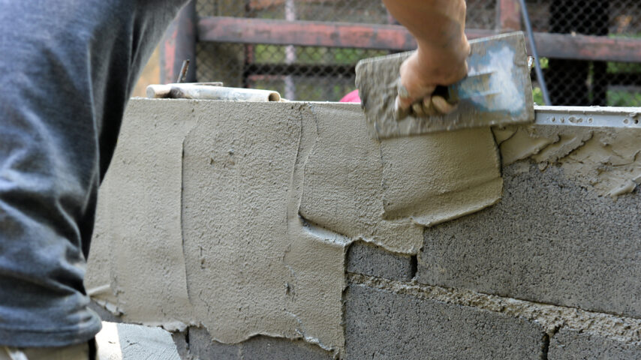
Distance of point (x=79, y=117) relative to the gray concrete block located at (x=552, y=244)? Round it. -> 0.7m
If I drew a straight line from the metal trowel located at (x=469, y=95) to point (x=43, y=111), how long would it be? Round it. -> 0.6m
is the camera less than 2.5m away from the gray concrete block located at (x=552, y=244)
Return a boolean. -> True
